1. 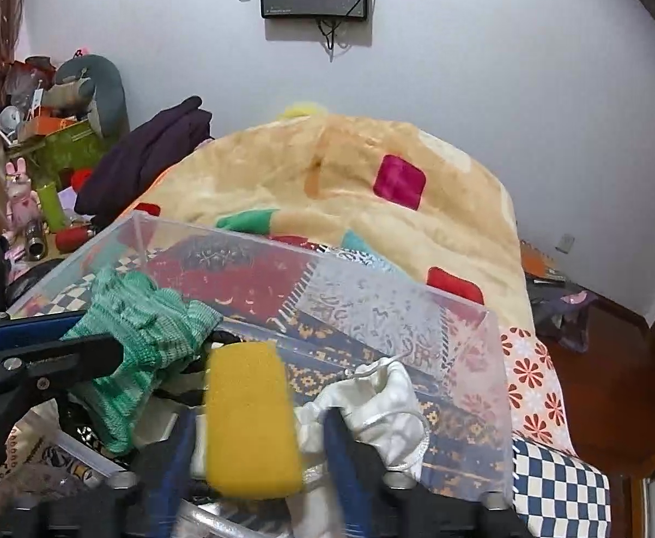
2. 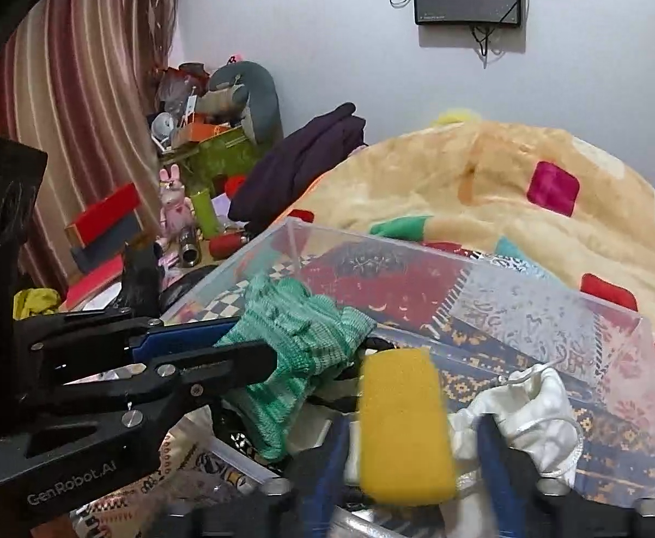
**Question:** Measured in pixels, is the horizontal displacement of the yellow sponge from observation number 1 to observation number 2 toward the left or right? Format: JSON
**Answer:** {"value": "right"}

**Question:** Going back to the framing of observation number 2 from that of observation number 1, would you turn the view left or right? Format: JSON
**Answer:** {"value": "left"}

